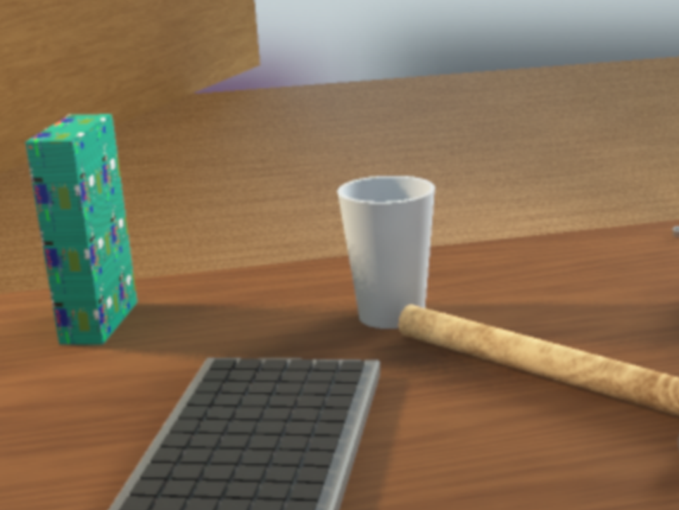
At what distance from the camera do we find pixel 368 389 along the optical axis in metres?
0.77

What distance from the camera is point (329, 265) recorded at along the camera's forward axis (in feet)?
3.47

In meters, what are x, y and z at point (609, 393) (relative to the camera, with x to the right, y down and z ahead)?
(0.186, 0.095, 0.760)

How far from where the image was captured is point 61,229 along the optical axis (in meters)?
0.88

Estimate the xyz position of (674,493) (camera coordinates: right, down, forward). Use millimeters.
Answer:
(198, 141, 647)

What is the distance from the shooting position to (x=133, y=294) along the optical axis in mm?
983

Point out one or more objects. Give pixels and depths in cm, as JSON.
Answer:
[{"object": "keyboard", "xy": [227, 507], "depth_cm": 63.4}]

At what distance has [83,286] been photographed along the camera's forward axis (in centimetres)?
89.2

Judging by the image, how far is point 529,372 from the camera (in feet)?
2.67

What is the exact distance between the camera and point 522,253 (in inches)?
41.71

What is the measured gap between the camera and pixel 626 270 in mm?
1001
